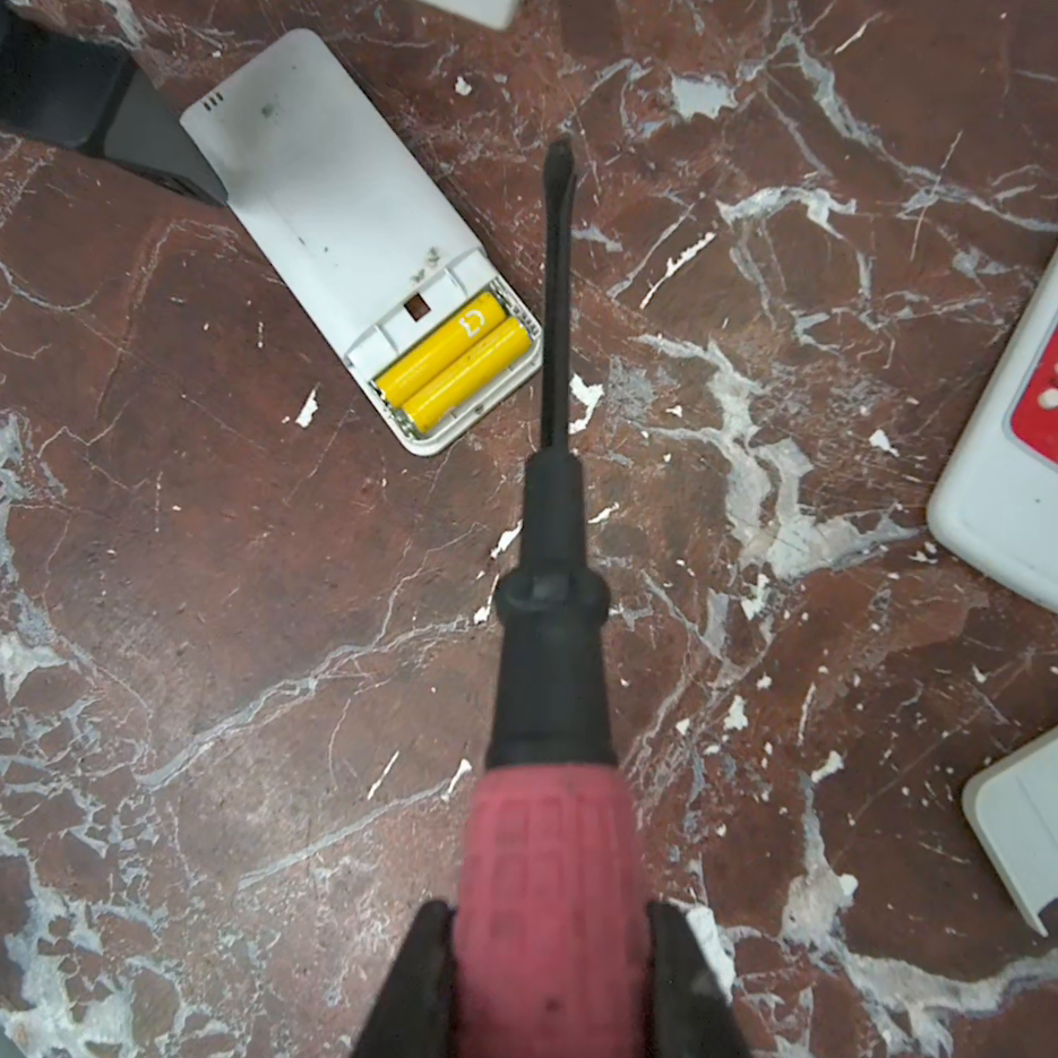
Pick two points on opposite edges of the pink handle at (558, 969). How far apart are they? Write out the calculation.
Actual size ≈ 2.0 cm
Edges: (455, 969), (650, 969)
Apparent size = 650 − 455 = 195 px
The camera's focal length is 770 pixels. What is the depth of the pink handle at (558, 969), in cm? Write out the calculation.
Depth = focal length × actual size / apparent size = 770 × 2.0 / 195 = 7.9 cm
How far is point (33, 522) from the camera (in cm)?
24.1
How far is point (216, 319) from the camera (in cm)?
24.8
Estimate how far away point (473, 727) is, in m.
0.22
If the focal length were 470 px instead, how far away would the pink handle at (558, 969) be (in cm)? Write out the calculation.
Depth = focal length × actual size / apparent size = 470 × 2.0 / 195 = 4.8 cm
